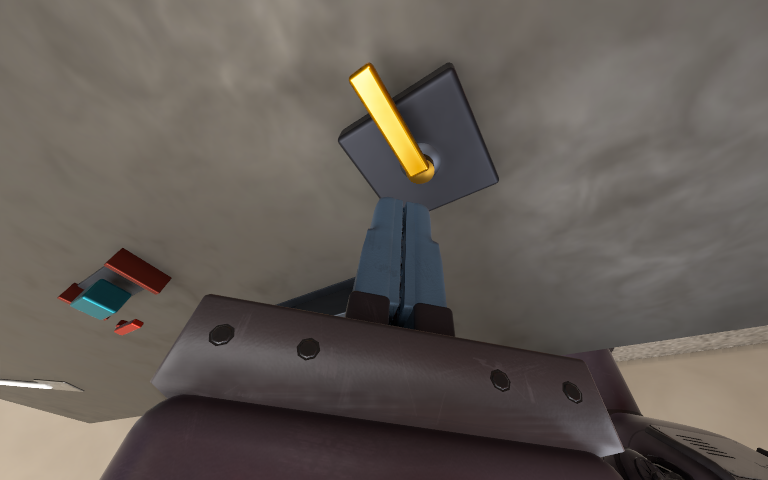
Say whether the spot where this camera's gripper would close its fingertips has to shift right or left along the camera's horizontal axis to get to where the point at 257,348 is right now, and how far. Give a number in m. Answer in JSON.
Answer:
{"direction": "left", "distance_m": 0.031}

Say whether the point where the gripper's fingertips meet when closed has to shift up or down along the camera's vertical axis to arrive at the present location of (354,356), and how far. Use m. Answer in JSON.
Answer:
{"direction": "down", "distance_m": 0.029}

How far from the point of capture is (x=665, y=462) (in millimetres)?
482

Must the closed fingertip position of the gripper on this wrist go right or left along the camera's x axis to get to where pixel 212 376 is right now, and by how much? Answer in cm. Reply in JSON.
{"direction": "left", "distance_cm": 3.7}

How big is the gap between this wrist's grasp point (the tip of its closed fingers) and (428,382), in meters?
0.079

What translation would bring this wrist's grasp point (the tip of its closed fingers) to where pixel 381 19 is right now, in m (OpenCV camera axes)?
(-0.006, -0.140, 0.052)

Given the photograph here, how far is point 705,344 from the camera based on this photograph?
185.2 cm

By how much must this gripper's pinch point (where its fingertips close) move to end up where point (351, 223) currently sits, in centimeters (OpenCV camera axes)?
(-4.0, -1.4, 17.5)

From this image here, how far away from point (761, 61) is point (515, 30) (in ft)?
0.515

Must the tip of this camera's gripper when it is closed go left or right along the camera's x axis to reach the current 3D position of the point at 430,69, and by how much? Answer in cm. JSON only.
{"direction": "right", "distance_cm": 2.8}

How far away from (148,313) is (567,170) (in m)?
0.649

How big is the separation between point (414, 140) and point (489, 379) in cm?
17.0

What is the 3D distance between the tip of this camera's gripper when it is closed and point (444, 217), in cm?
16.8

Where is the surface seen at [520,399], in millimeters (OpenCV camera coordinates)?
(30, 35, 62)

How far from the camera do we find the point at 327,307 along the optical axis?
0.372 m

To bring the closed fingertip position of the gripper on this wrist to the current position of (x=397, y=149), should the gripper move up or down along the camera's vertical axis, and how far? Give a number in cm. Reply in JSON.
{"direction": "up", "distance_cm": 6.1}

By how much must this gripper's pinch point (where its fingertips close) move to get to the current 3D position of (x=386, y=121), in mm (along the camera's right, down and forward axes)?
(-3, -76, 59)

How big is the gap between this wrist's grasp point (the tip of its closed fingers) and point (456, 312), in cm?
30.6

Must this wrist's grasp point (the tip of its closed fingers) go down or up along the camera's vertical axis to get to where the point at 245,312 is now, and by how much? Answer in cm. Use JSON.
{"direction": "down", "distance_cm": 2.0}

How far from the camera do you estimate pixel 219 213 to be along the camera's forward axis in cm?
31.5
